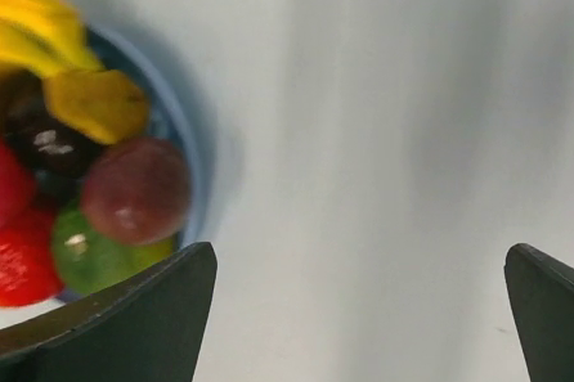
In the gripper's forward direction, the gap from the tips to the green fruit measures 0.065 m.
Measured from the fingertips, the yellow banana at pixel x=36, y=10 is 0.238 m away.
Horizontally, the green fruit is offset from the gripper to the left.
